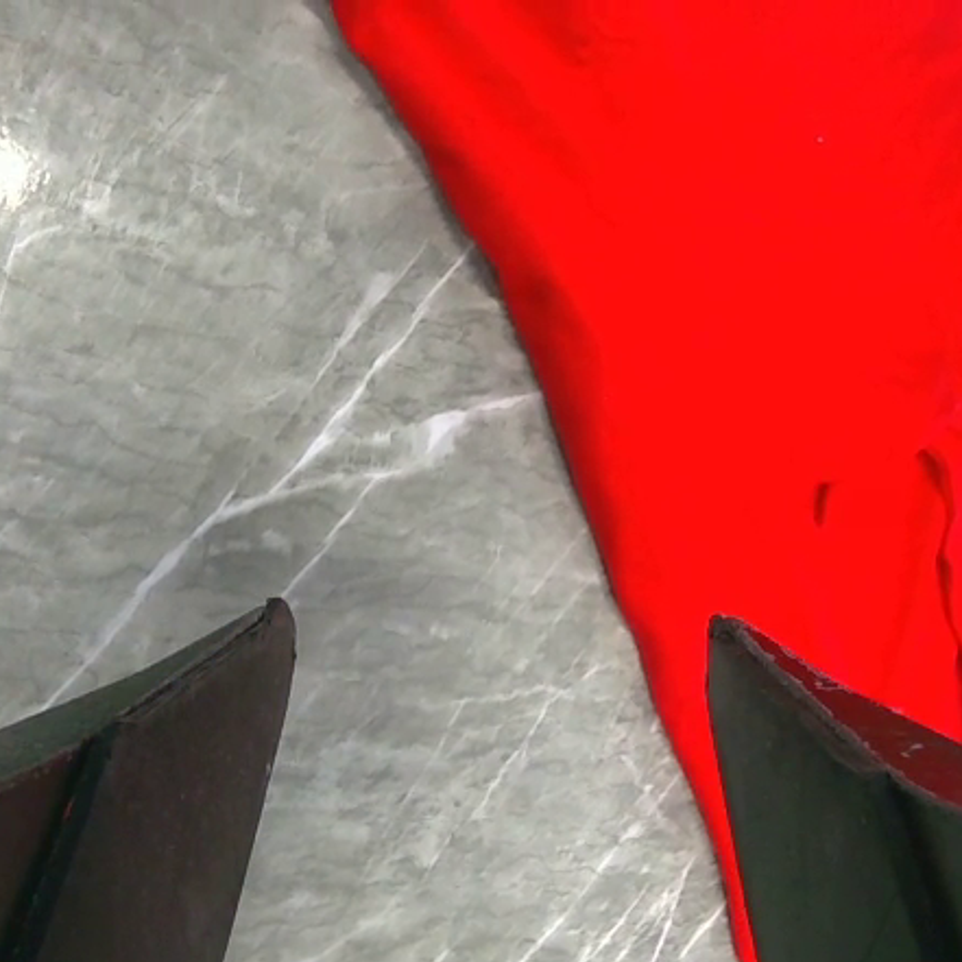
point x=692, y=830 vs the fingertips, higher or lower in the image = lower
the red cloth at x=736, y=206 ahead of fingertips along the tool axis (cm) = 17.8
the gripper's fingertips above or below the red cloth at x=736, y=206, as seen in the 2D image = below
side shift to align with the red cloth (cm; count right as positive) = +7.0
